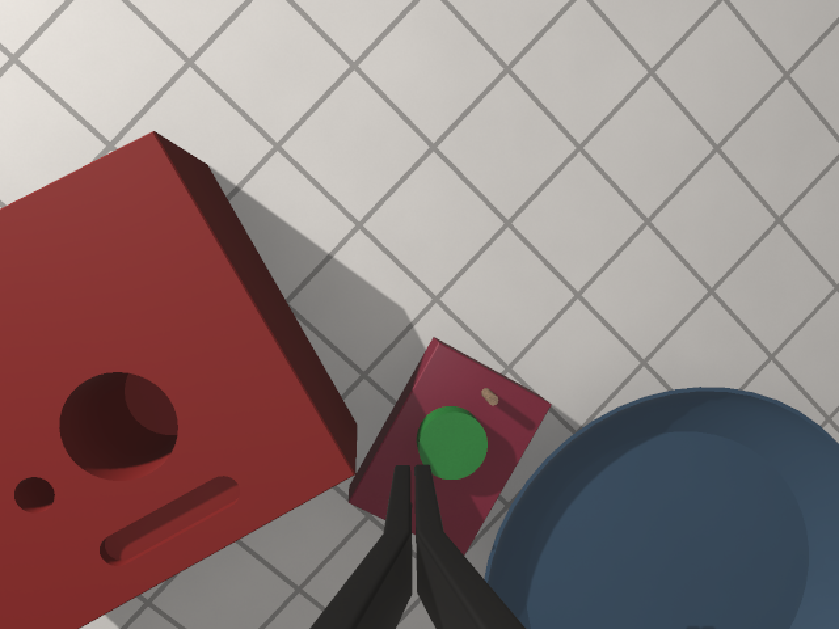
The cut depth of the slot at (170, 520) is 0.3 cm.
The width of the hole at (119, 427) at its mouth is 3.4 cm.
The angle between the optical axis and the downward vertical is 9 deg.
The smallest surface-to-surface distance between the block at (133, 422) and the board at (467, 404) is 1.0 cm.
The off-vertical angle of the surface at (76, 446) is 0 deg.
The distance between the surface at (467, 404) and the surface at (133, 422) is 13.0 cm.
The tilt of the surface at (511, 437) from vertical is 90 deg.
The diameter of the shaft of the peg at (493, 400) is 0.4 cm.
